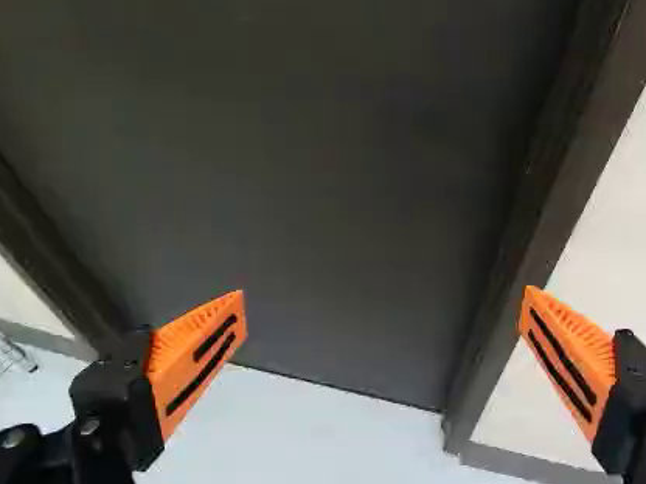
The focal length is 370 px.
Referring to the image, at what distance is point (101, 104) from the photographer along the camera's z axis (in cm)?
57.9

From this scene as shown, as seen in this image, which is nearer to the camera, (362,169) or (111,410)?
(111,410)

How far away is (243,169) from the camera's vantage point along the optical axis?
573mm

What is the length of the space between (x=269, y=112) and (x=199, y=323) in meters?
0.387

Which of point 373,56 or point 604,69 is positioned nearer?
point 604,69

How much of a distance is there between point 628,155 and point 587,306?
0.238 metres

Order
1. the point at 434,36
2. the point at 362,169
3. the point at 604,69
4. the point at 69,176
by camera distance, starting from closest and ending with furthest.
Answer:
the point at 604,69
the point at 434,36
the point at 362,169
the point at 69,176

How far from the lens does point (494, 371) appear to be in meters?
0.592

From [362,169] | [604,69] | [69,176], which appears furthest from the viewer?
[69,176]

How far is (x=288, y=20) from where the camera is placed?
15.63 inches

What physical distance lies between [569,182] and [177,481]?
92.9 centimetres

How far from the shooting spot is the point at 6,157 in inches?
29.19

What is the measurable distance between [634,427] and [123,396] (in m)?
0.149

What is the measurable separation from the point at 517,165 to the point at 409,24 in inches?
8.11

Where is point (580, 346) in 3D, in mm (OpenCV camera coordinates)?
(92, 38, 125)

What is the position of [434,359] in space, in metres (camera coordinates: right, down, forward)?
(0.230, 0.241, 0.758)

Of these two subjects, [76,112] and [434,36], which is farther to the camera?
[76,112]

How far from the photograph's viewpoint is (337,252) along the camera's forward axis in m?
0.632

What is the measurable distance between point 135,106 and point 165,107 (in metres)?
0.050

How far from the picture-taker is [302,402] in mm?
943

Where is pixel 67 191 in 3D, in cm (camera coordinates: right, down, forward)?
(-47.4, -9.7, 76.0)

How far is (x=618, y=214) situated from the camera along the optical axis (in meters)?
0.393

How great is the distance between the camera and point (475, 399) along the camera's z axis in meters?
0.669
